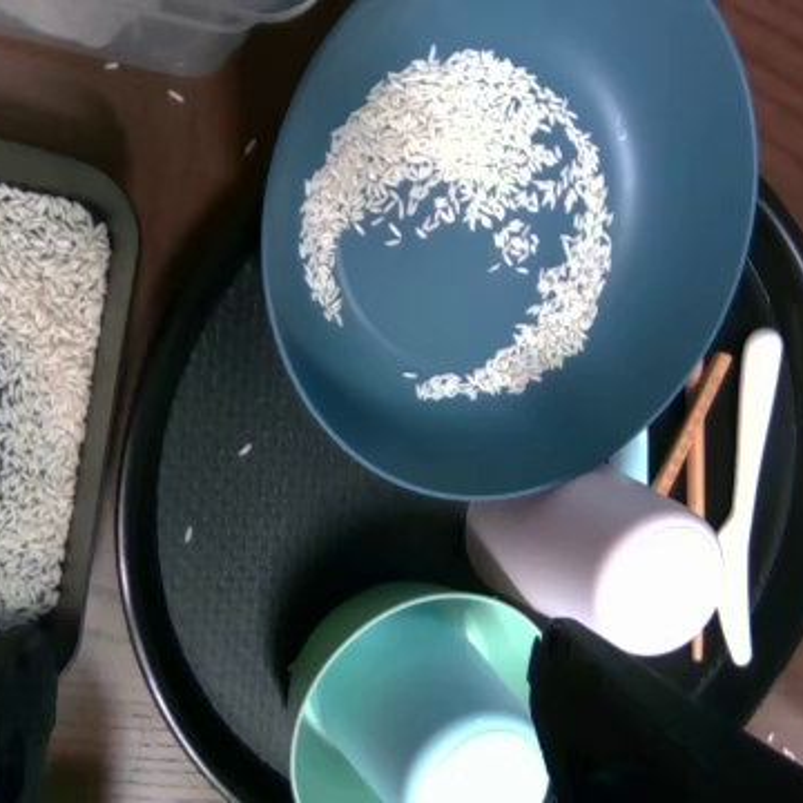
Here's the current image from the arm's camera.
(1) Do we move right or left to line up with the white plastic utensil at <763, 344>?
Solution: right
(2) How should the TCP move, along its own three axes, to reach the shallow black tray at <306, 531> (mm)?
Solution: 4 millimeters right / 111 millimeters down / 180 millimeters forward
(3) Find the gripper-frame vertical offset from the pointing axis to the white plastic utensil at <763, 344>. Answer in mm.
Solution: 56 millimeters down
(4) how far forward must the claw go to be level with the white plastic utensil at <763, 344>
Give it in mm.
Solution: 256 millimeters
